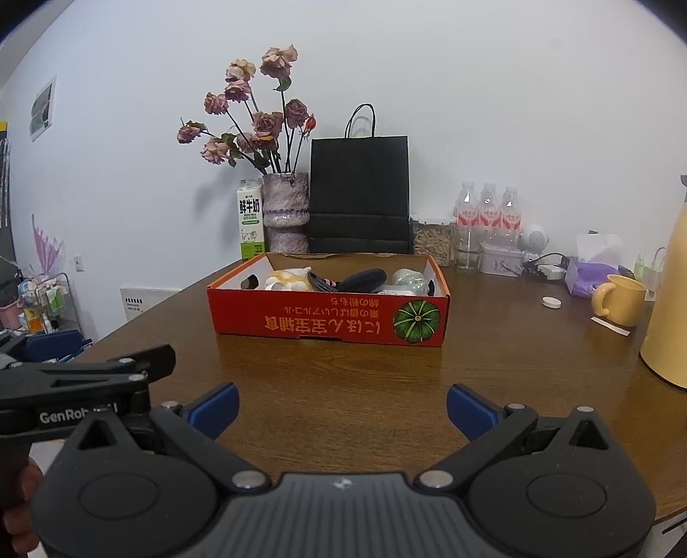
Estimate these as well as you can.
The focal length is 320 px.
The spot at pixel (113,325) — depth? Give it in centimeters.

133.8 cm

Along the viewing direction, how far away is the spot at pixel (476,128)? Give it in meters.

0.714 m

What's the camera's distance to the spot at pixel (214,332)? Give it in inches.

18.1 in

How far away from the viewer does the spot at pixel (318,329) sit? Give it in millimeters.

419 mm

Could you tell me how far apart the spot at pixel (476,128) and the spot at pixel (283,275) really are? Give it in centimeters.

66.4 cm

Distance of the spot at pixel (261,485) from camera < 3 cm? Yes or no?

no

